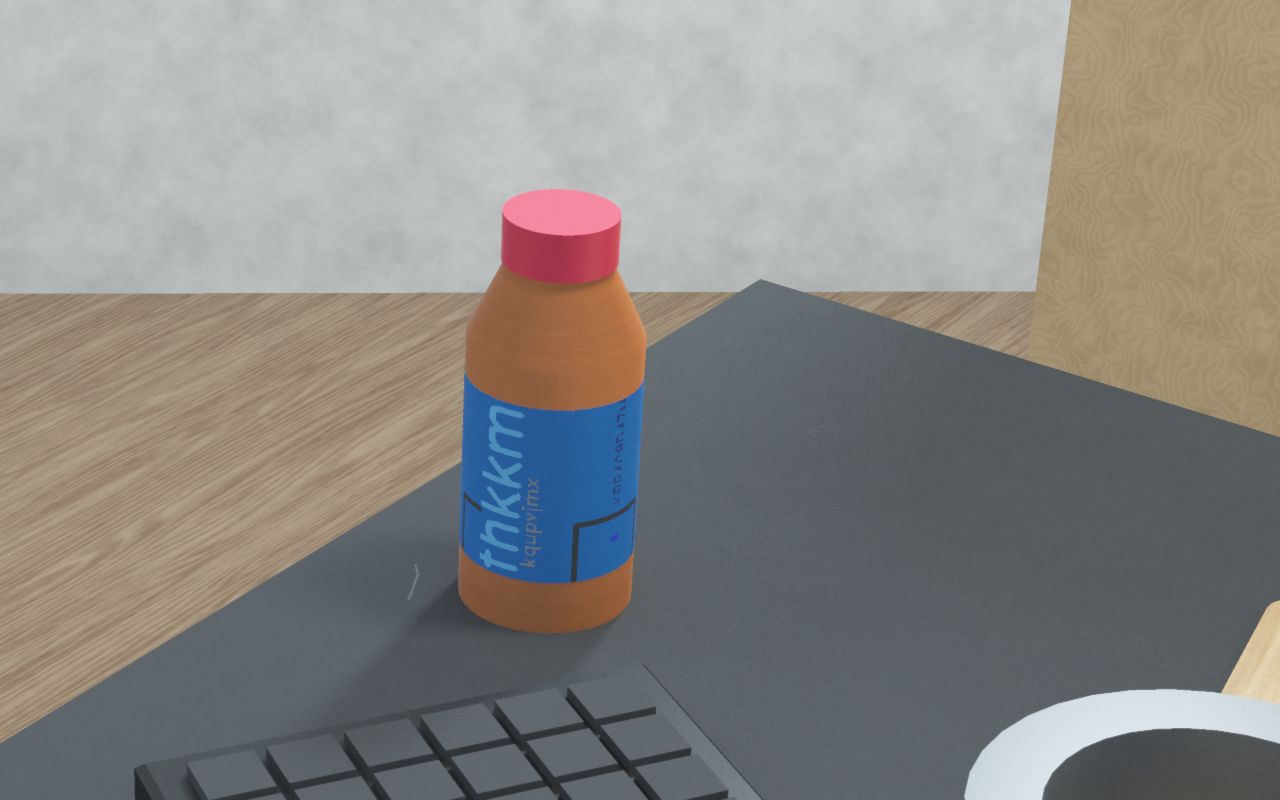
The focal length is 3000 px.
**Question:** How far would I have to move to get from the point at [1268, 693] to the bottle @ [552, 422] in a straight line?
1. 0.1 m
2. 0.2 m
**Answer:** 2. 0.2 m

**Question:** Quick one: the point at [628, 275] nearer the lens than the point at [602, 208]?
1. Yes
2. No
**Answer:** 2. No

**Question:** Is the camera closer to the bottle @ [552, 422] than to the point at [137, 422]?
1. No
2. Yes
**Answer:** 2. Yes

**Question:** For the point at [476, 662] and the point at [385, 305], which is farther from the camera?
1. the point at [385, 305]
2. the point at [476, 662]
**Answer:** 1. the point at [385, 305]

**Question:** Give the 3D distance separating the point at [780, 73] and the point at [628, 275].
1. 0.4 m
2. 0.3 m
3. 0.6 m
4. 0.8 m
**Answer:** 2. 0.3 m

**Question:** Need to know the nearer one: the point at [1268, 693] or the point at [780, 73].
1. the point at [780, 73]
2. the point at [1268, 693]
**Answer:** 2. the point at [1268, 693]

